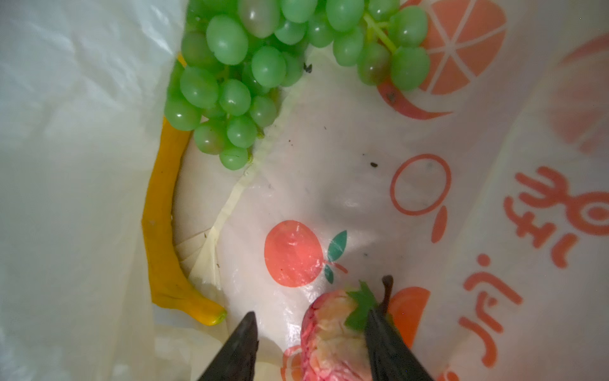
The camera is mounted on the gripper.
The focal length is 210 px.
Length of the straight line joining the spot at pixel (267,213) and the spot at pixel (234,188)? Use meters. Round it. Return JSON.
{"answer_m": 0.03}
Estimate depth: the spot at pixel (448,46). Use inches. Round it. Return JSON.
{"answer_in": 4}
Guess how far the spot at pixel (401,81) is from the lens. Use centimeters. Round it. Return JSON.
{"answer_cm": 11}
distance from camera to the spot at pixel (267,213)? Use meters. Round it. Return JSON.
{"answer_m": 0.15}
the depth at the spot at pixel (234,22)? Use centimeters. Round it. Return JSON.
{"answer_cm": 10}
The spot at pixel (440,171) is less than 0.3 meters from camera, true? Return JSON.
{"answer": true}
